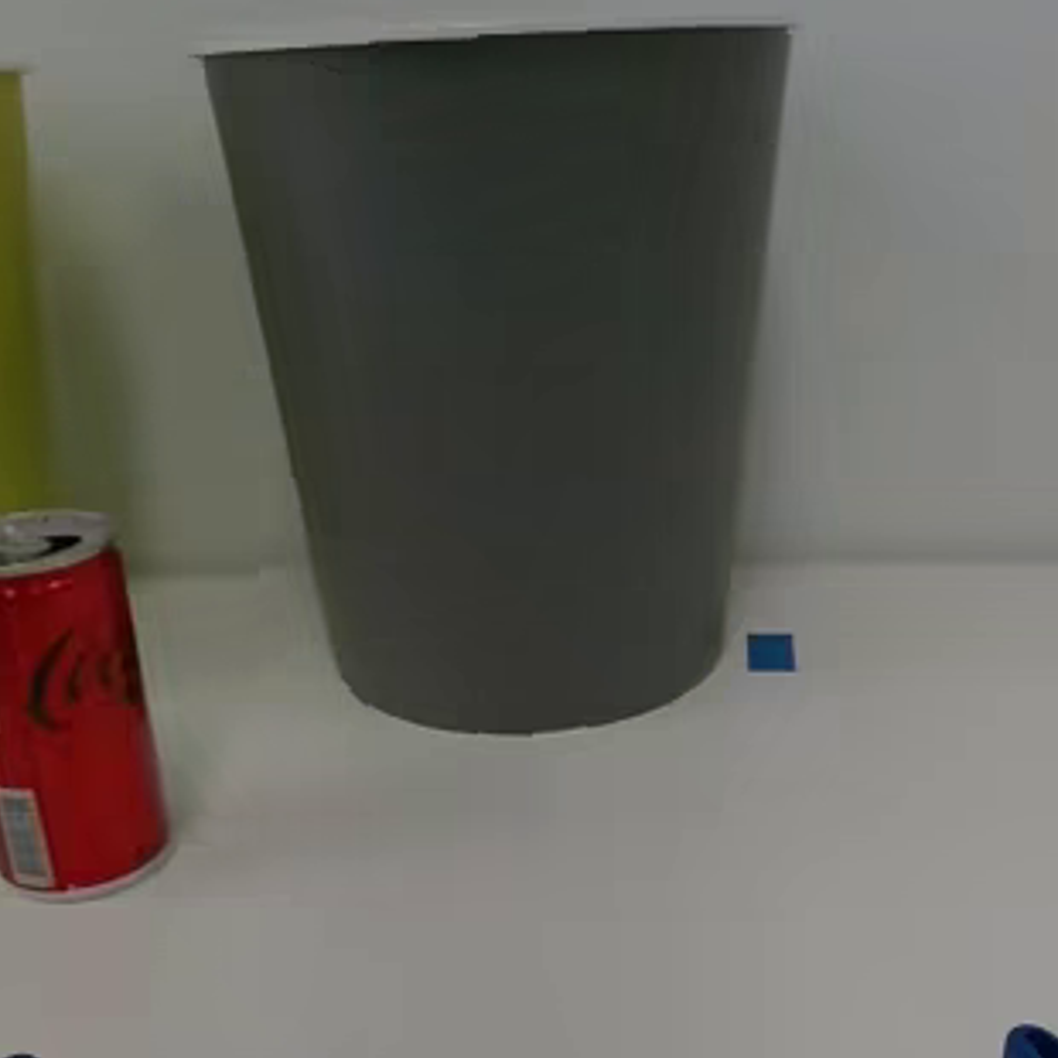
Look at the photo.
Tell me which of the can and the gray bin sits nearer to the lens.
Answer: Pretty sure it's the can.
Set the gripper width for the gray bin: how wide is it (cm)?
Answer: I'd say 16.3 cm.
